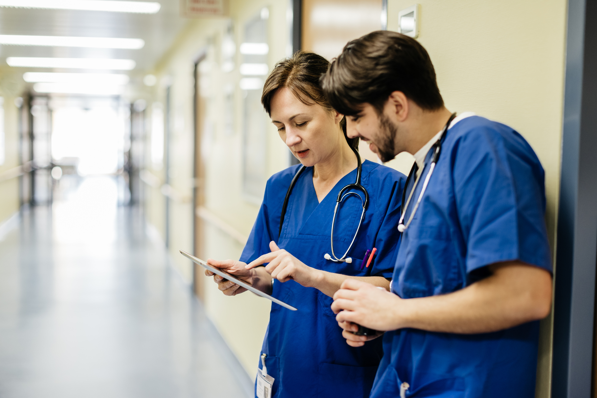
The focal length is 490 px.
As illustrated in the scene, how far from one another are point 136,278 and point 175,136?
7.01 ft

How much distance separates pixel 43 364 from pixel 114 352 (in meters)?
0.48

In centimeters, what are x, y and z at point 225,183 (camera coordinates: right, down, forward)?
(-60, -13, 402)

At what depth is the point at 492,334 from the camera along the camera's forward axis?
89 centimetres

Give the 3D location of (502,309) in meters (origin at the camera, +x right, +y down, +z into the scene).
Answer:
(0.33, 0.18, 0.79)

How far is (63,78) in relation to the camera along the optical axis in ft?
32.2

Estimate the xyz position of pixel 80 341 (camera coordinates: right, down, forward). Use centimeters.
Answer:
(-174, 114, 390)

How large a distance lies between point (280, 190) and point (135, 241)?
7.31 m

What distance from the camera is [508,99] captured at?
1.11 m

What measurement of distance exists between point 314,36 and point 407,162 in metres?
1.13

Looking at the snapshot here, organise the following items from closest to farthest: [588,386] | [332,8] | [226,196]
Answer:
[588,386], [332,8], [226,196]

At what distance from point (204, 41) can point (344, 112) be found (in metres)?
4.19

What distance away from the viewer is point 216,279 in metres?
1.42

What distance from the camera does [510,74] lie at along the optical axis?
3.62 ft

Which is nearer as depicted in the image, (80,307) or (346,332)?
(346,332)

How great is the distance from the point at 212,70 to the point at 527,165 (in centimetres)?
398

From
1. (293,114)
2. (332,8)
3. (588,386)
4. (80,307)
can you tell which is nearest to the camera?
(588,386)

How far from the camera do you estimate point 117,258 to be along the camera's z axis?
6.88 meters

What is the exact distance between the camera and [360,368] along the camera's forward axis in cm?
126

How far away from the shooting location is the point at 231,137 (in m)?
3.79

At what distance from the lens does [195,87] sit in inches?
219

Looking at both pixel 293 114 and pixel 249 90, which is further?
pixel 249 90

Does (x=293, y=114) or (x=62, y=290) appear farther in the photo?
(x=62, y=290)
